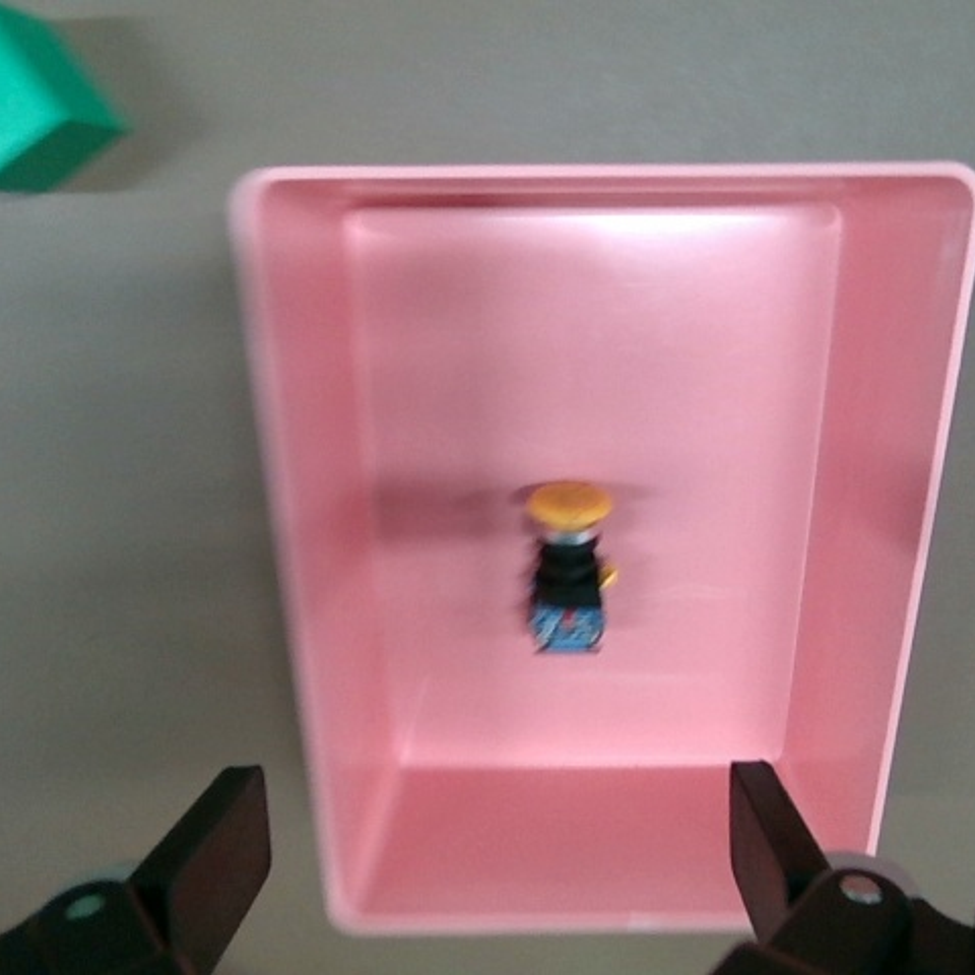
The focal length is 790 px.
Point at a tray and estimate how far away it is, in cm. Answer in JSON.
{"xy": [608, 181], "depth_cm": 26.3}
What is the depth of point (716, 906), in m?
0.36
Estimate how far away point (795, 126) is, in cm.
33.2
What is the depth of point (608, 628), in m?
0.41
